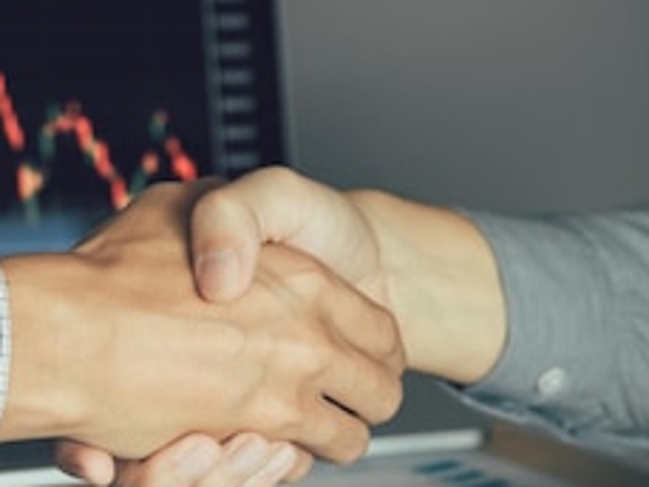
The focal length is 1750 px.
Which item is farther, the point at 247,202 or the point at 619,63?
the point at 619,63

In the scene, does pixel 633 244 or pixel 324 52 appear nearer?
pixel 633 244

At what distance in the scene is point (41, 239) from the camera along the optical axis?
1.44 meters

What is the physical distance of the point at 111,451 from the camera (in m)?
0.95

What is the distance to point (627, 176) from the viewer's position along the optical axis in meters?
2.07

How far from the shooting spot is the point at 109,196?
1459 mm

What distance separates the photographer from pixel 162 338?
3.11 ft

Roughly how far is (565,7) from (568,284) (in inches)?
35.9

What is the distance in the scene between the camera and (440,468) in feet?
3.99

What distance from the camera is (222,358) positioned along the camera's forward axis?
971mm

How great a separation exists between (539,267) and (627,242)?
0.23 ft

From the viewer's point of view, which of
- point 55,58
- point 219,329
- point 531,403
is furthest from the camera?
point 55,58

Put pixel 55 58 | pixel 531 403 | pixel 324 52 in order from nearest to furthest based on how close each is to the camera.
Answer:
1. pixel 531 403
2. pixel 55 58
3. pixel 324 52

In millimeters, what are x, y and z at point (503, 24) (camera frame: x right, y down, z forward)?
(195, -243, 1984)

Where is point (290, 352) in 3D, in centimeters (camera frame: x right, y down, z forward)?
(-2, 6, 99)

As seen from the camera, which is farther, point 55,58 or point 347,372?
point 55,58

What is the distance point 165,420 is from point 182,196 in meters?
0.15

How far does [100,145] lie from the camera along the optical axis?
1.46 metres

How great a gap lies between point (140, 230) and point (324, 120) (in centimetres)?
89

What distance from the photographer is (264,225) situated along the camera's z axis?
1045 mm

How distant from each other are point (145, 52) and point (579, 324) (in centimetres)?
50

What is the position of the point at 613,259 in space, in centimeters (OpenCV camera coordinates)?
(19, 1, 118)

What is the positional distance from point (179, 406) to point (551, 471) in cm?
36
